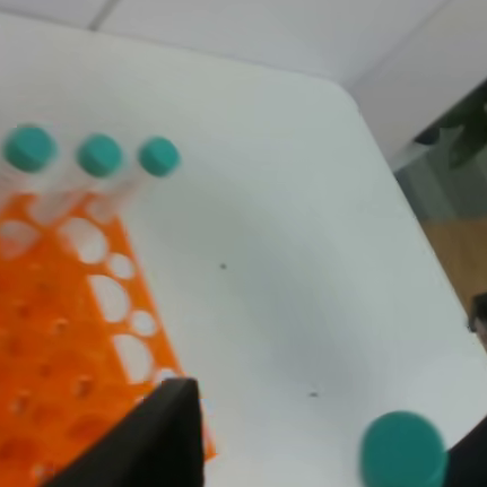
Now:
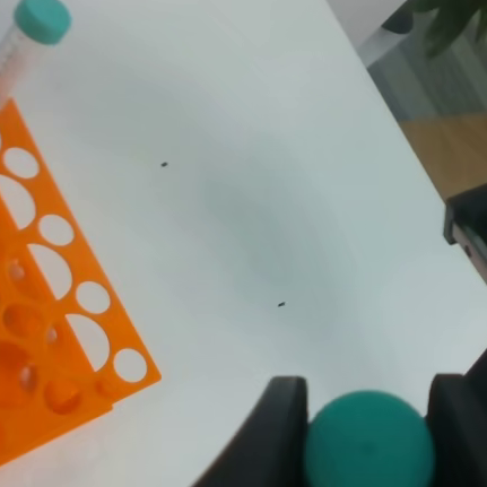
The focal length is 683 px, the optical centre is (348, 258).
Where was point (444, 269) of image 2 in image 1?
[461, 371]
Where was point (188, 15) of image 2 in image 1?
[249, 137]
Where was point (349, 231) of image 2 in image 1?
[376, 331]
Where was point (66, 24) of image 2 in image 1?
[174, 161]
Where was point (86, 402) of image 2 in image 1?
hidden
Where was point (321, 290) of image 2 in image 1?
[349, 385]
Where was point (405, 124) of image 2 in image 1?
[426, 224]
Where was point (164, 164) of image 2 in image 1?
[223, 265]
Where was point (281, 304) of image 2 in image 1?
[314, 395]
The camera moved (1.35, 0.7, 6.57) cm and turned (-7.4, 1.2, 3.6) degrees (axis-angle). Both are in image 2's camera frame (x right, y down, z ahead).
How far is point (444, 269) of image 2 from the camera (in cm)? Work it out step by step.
Same point in image 1: (461, 371)
Lens distortion: small
Without the rotation = (461, 371) rotated by (7.4, -1.2, -3.6) degrees = (449, 275)
Disparity in y = 275 - 269 = 6 px, too small to triangulate
Depth by eye: about 68.7 cm
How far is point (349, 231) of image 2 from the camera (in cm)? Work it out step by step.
Same point in image 1: (376, 331)
Lens distortion: small
Without the rotation = (376, 331) rotated by (7.4, -1.2, -3.6) degrees = (363, 241)
Disparity in x = 363 - 349 = 14 px
Pixels from centre = 363 - 348 = 15 px
Depth = (focal length * move right - pixels from centre * move ahead) / disparity = (683 * 1.35 - 15 * 6.57) / 14 = (922.05 - 98.55) / 14 = 823.5 / 14 = 58.8 cm
